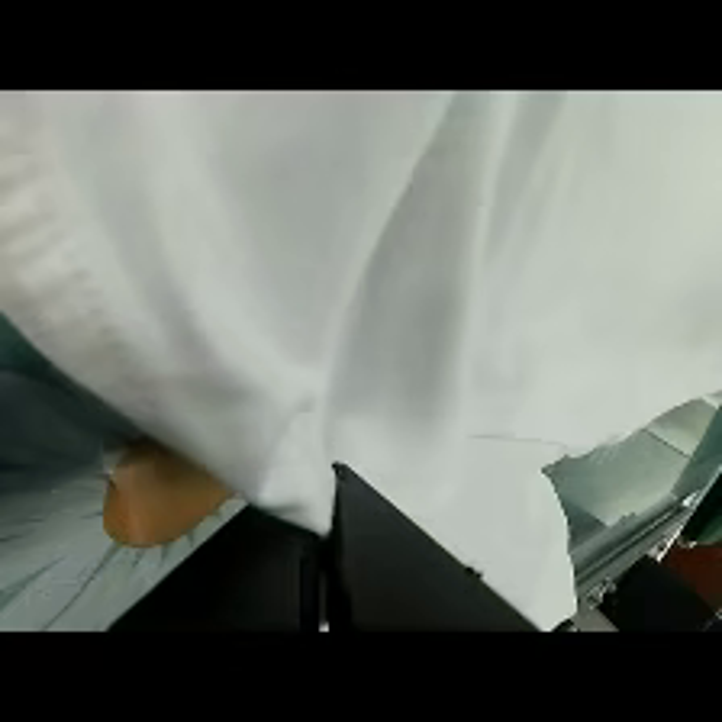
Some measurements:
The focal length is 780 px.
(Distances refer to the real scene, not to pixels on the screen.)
distance from the point at (120, 520) to the point at (597, 591)?
=> 52.4 cm
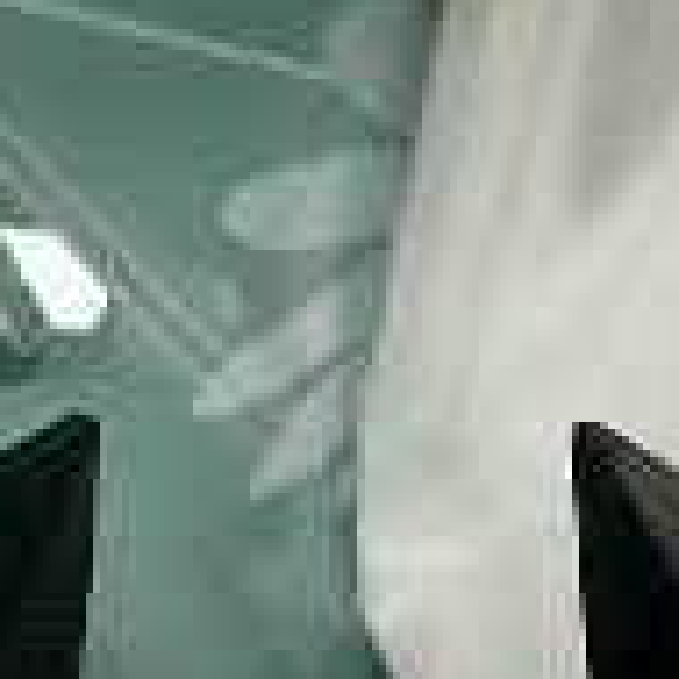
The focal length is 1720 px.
distance from the point at (539, 439) to the point at (375, 461)?
=> 3.7 cm
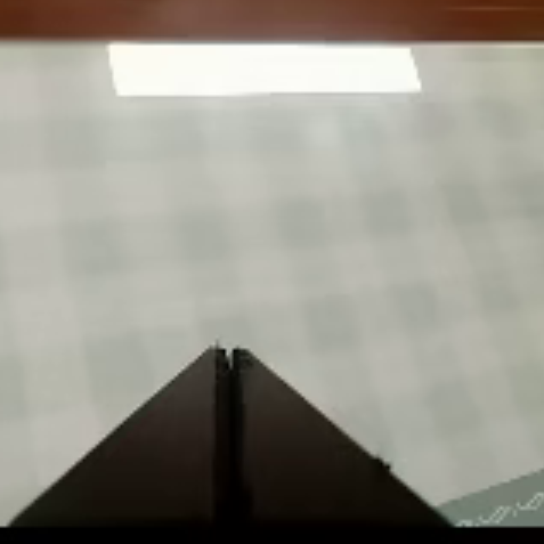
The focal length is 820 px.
distance from the point at (152, 292) to the point at (268, 148)?
=> 15.3 cm
